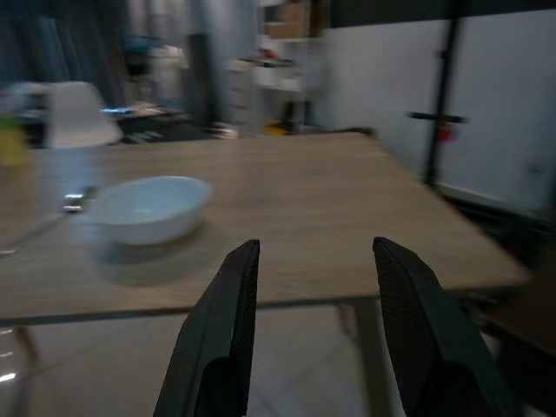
In this image, the depth of the point at 486,271 is roughly 37.0 centimetres.
The point at 407,295 and the point at 433,294 are 0.5 centimetres apart.
The point at 486,271 and the point at 210,260 are 28.9 centimetres apart.
Depth comparison of the point at 189,228 and the point at 407,295: the farther is the point at 189,228.
